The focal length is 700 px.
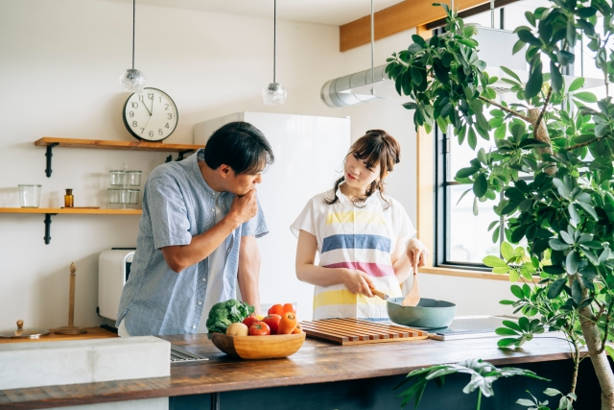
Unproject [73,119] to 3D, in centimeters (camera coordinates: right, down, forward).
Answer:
(-149, -55, 444)

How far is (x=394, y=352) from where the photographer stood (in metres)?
1.89

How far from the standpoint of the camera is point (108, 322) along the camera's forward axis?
4.40 meters

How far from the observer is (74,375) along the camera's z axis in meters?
1.45

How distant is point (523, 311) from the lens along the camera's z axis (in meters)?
1.97

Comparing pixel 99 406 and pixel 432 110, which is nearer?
pixel 99 406

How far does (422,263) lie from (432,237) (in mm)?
2051

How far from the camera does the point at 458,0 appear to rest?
14.2 ft

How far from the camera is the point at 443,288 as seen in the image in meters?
4.36

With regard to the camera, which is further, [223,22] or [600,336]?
[223,22]

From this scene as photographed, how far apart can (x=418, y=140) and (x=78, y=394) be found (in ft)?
11.5

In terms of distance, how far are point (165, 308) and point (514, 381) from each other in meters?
1.08

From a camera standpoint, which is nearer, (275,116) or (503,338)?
(503,338)

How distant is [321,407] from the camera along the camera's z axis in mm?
1626

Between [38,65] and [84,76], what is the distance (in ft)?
0.92

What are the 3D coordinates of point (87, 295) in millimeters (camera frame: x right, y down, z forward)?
(-1414, 581, 4484)

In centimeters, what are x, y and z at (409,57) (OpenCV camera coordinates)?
(25, -36, 167)

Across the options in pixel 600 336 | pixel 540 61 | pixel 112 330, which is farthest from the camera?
pixel 112 330

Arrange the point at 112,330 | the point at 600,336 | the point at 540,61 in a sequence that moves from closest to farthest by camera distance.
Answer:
1. the point at 540,61
2. the point at 600,336
3. the point at 112,330

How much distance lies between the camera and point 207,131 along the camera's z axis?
14.9 feet

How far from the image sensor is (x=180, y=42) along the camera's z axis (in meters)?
4.77

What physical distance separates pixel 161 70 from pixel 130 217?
101 centimetres

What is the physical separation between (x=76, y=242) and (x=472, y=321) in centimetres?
281
